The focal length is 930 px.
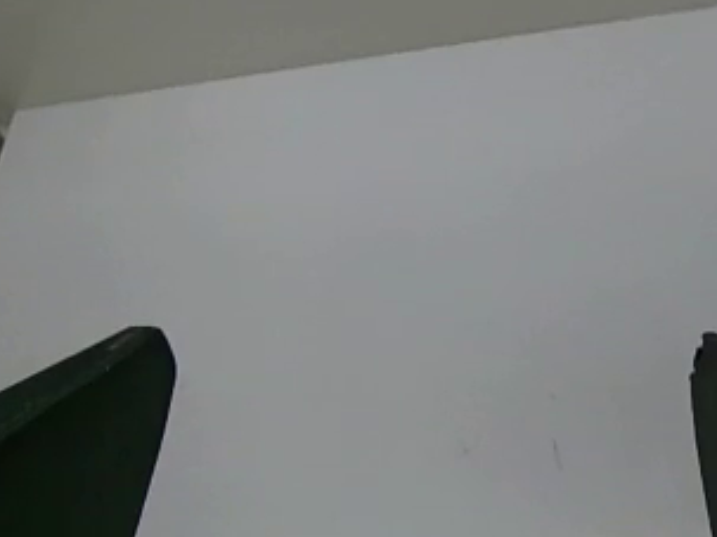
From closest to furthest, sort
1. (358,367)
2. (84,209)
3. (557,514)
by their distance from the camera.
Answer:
(557,514) → (358,367) → (84,209)

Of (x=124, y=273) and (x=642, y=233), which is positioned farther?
(x=124, y=273)

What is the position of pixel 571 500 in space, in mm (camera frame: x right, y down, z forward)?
(101, 110, 434)

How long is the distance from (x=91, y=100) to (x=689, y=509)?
0.491 meters

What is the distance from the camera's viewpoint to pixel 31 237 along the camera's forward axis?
61.6 cm

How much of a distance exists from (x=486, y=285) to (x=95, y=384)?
40.1cm

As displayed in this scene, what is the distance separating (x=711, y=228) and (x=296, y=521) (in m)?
0.270

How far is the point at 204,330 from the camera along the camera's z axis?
0.542 meters

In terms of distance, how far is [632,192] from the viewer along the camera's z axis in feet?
1.718

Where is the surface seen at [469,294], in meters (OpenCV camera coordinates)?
(0.062, 0.014, 0.512)

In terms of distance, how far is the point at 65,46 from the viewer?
2.218ft

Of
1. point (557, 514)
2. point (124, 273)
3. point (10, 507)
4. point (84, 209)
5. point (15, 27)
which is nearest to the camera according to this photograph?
point (10, 507)

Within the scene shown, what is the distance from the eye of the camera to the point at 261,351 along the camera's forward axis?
52.4cm

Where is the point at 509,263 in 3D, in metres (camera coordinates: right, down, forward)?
(0.085, -0.003, 0.517)

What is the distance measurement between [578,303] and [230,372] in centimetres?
19.3

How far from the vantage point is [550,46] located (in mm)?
606

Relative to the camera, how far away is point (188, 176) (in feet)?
2.013

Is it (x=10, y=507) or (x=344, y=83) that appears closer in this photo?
(x=10, y=507)

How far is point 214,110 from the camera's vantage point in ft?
2.115

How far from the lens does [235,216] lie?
1.920ft

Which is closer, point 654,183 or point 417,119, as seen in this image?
point 654,183

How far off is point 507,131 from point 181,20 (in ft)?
0.800

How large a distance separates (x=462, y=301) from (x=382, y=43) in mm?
235
